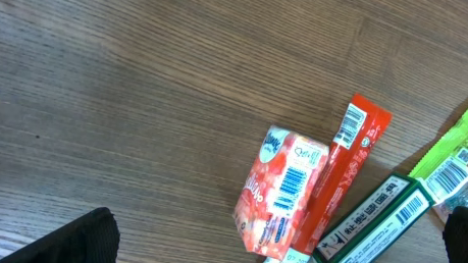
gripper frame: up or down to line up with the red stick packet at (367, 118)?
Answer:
down
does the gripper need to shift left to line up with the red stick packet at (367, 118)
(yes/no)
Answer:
No.
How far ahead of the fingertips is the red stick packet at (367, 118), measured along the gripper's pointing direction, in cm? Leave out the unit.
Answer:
15.3
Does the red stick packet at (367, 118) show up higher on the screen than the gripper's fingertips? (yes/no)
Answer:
Yes.
